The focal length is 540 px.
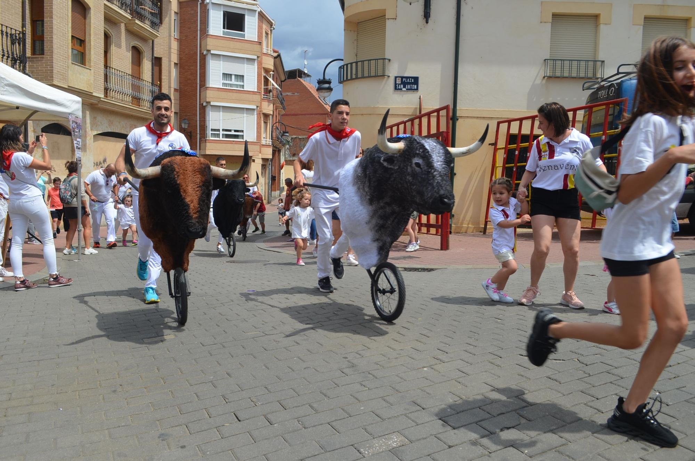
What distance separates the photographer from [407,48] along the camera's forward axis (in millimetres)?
14617

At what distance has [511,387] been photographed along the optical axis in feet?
11.5

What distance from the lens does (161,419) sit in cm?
317

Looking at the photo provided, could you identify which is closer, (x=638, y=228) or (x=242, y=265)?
(x=638, y=228)

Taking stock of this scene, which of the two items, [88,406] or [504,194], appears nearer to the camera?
[88,406]

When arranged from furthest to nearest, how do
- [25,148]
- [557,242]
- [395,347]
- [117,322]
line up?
[557,242] → [25,148] → [117,322] → [395,347]

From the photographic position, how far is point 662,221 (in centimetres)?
270

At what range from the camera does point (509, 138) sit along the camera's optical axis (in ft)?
44.2

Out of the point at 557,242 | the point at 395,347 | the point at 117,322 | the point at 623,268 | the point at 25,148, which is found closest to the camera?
the point at 623,268

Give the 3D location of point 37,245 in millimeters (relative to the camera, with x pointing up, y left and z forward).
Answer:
(-328, 6811, 11945)

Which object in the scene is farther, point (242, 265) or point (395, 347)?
point (242, 265)

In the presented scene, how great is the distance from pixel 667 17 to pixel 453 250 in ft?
31.1

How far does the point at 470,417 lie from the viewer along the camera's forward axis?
10.1ft

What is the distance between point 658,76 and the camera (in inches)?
105

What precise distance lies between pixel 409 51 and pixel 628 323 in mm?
13051

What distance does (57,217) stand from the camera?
12.8m

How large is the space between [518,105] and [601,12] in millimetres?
3160

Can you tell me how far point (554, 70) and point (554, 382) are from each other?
42.2 ft

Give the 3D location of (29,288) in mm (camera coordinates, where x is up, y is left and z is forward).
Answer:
(-763, 4206, 7191)

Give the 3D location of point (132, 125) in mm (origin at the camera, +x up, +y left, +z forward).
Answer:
(4854, 9893, 25078)

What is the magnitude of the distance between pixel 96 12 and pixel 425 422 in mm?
23387

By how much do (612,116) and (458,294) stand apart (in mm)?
7894

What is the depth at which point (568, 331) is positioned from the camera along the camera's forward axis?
291cm
